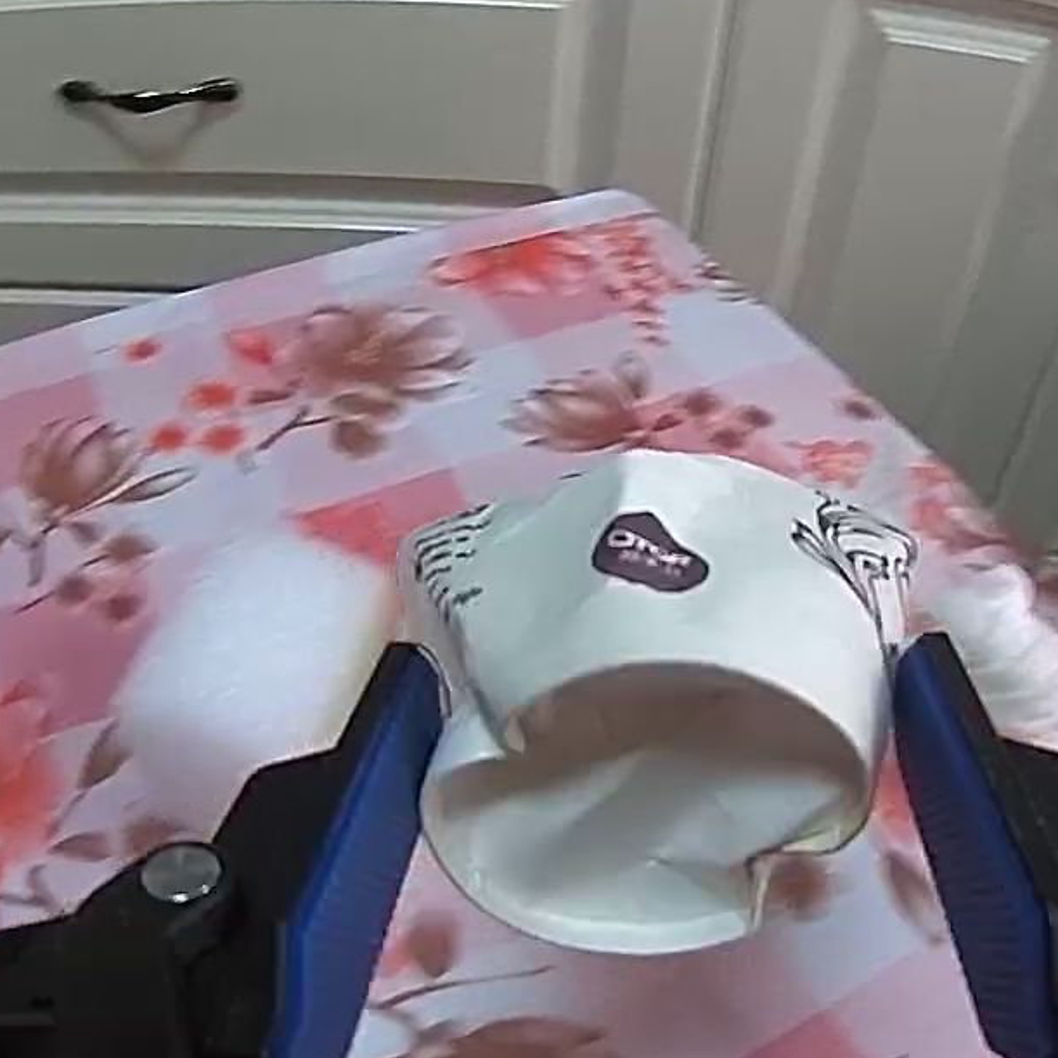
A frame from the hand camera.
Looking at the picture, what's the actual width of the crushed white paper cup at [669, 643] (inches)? 1.8
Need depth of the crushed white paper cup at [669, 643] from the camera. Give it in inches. 4.0
